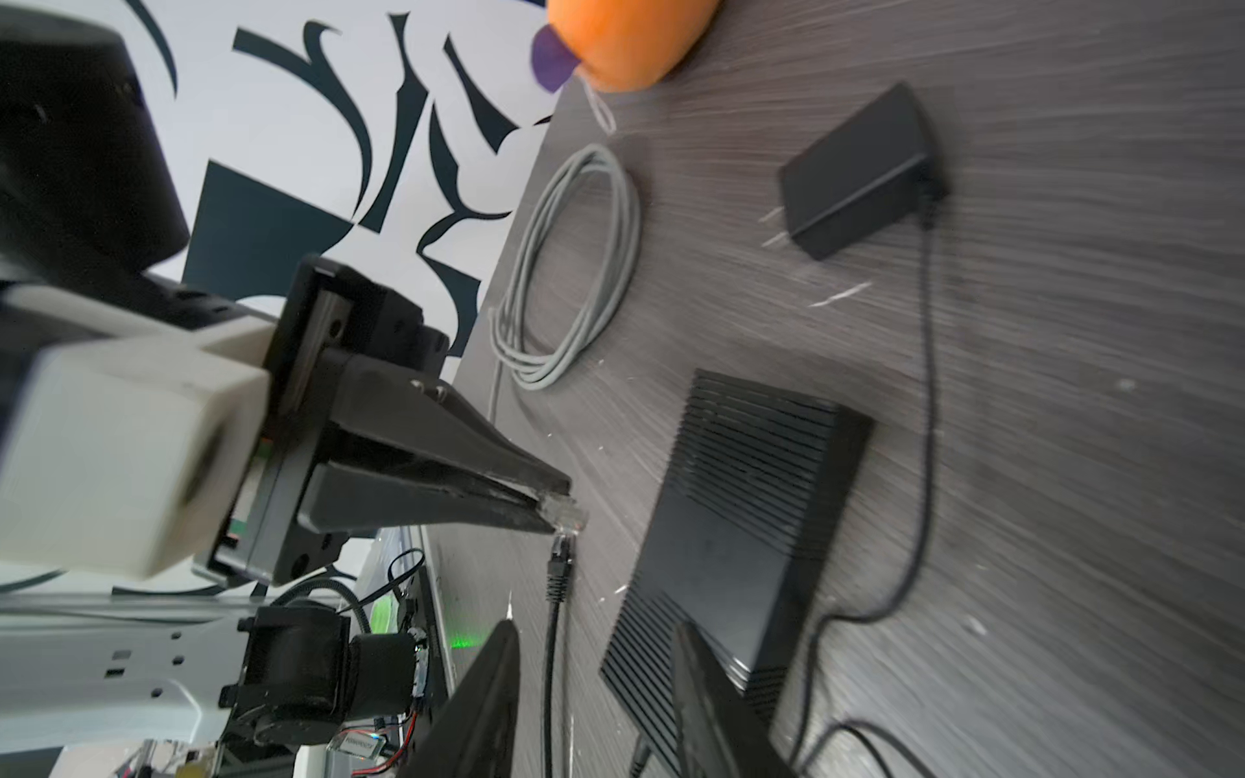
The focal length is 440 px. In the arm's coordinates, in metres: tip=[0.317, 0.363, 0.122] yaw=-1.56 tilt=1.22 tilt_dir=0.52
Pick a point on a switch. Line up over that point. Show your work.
Switch: pixel (741, 525)
Spot straight below the gripper: (834, 639)
Offset right in the picture ≈ -0.012 m
Offset up in the picture ≈ 0.035 m
Picture right, in the arm's axes = (cos(yaw), sin(yaw)) = (cos(-1.56), sin(-1.56)) = (0.011, -1.000)
Picture up, in the arm's axes = (-sin(yaw), cos(yaw)) = (1.000, 0.011)
Move = offset right × picture right + offset up × picture up = -0.012 × (0.011, -1.000) + 0.035 × (1.000, 0.011) = (0.035, 0.012) m
Target = tip + move = (0.317, 0.363) + (0.035, 0.012) = (0.352, 0.375) m
Length of the move = √(0.035² + 0.012²) = 0.037 m
Lined up already (within 0.02 m)? 0.037 ≥ 0.02, so no
